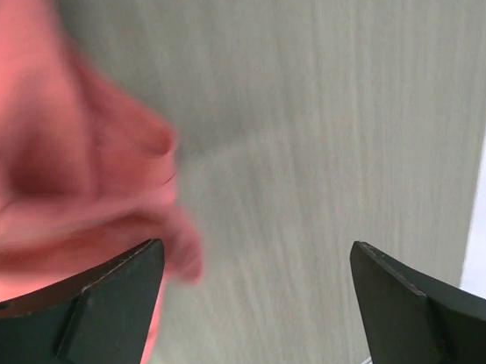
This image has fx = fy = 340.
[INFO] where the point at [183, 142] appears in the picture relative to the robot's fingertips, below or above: above
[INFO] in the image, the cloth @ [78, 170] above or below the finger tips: above
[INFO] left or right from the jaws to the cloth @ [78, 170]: left
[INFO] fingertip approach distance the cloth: 3.5 cm
